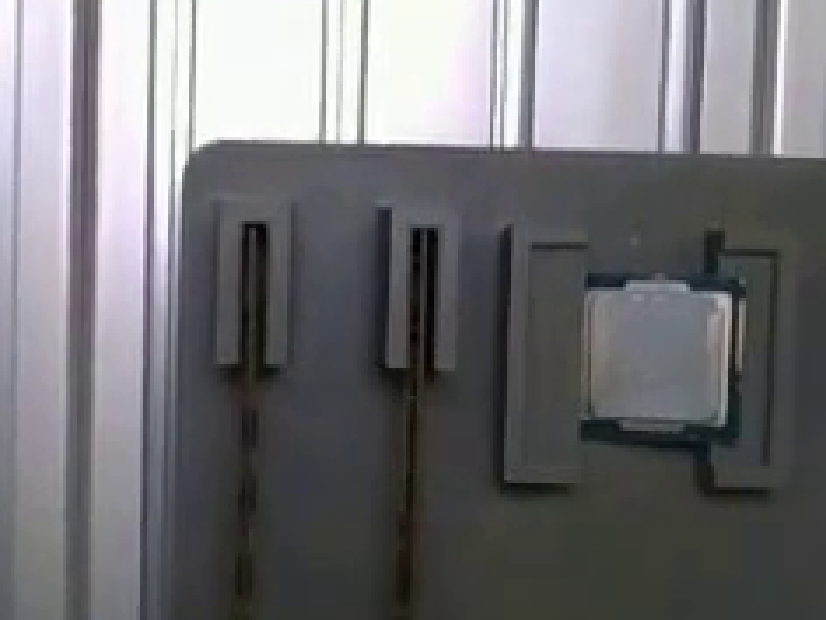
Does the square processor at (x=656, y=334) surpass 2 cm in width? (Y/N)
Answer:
Y.
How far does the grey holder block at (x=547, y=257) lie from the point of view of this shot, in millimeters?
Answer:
305 mm.
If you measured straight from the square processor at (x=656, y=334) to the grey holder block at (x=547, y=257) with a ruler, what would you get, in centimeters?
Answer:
3.0 cm.
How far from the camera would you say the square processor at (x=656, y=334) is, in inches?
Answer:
12.1 in.
